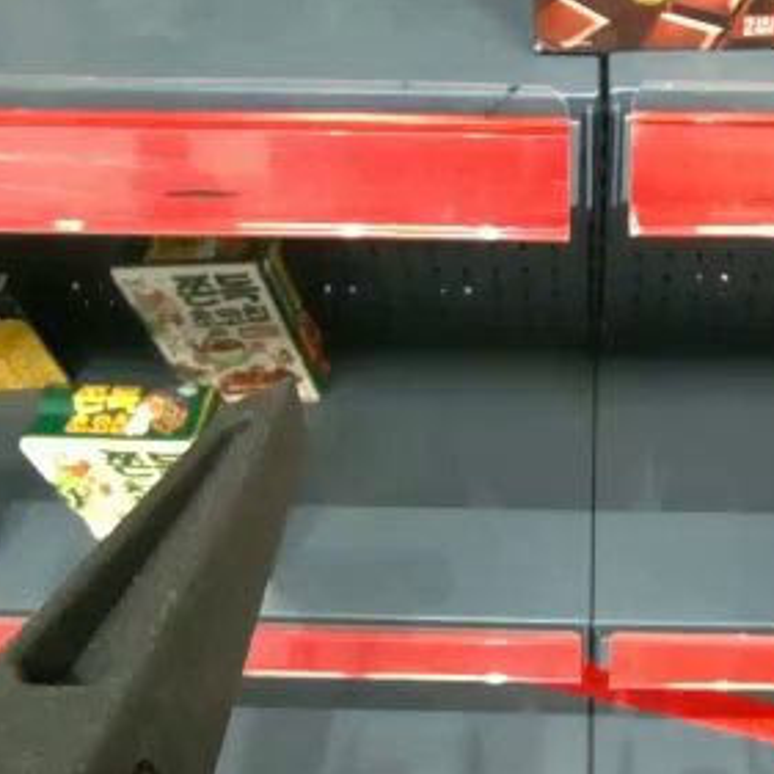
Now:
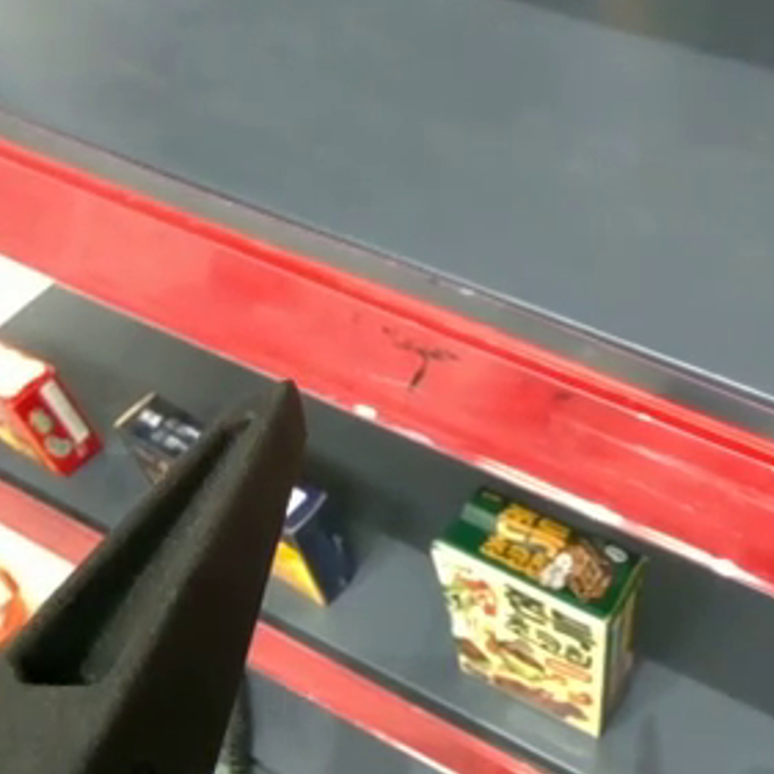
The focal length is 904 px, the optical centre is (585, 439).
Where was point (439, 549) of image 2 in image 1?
[30, 445]
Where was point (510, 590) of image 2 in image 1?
[107, 455]
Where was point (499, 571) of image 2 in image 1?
[88, 440]
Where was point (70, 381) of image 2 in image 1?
out of view
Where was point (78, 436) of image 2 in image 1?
out of view
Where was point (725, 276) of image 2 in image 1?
[39, 24]
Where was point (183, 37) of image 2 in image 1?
out of view
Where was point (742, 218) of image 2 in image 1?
out of view
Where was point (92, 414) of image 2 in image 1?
out of view
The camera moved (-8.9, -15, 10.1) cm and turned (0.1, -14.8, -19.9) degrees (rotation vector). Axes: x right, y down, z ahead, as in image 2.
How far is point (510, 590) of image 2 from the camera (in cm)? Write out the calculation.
In image 1: (107, 455)
Lens distortion: small
Corrected for the turn = (107, 455) rotated by (-0.1, 14.8, 19.9) degrees = (391, 344)
Disparity in y = 344 - 590 = -246 px
Pixels from centre = 344 - 439 = -95 px
Depth = (focal length * move down - pixels from centre * move ahead) / disparity = (904 * (-15) - (-95) * 10.1) / (-246) = (-13560 - (-959.5)) / (-246) = -12600.5 / (-246) = 51.2 cm
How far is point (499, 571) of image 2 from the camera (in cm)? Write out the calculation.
In image 1: (88, 440)
Lens distortion: small
Corrected for the turn = (88, 440) rotated by (-0.1, 14.8, 19.9) degrees = (381, 326)
Disparity in y = 326 - 571 = -245 px
Pixels from centre = 326 - 439 = -113 px
Depth = (focal length * move down - pixels from centre * move ahead) / disparity = (904 * (-15) - (-113) * 10.1) / (-245) = (-13560 - (-1141.3)) / (-245) = -12418.7 / (-245) = 50.7 cm
